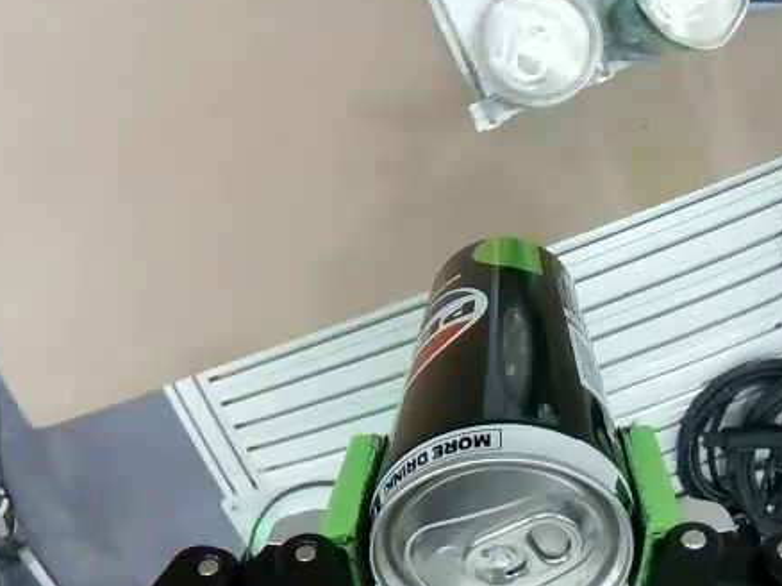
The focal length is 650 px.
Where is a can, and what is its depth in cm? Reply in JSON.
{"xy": [504, 501], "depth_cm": 11.0}
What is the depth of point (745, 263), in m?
0.546
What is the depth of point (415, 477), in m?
0.111
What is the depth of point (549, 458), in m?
0.108
